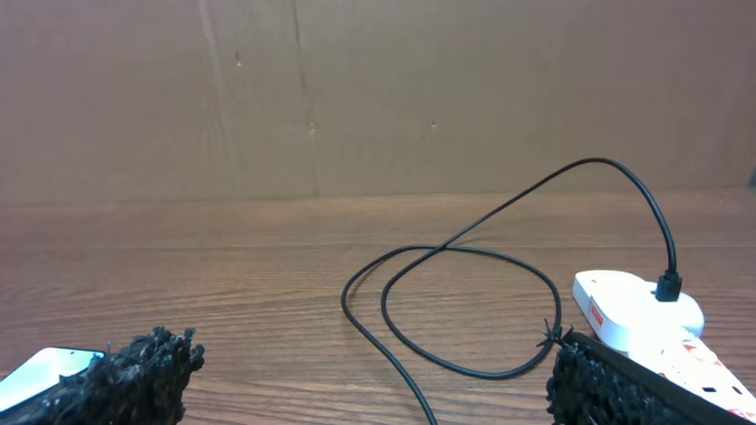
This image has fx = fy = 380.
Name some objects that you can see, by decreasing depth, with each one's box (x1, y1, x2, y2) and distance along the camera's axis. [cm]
white plastic object: [573, 270, 704, 353]; 28.3 cm
white power strip: [573, 270, 756, 423]; 28.2 cm

